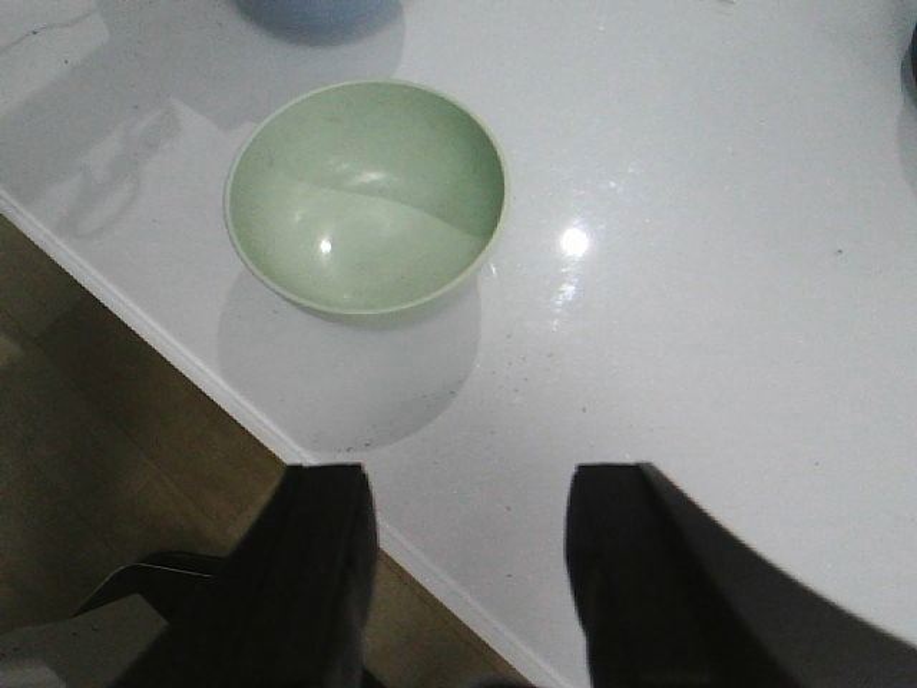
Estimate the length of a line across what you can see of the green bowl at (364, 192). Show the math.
Physical size: about 13.0 cm
Edges: (225, 197), (503, 197)
Apparent size = 503 - 225 = 278 px
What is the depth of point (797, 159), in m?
0.41
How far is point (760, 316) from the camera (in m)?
0.37
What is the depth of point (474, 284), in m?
0.38
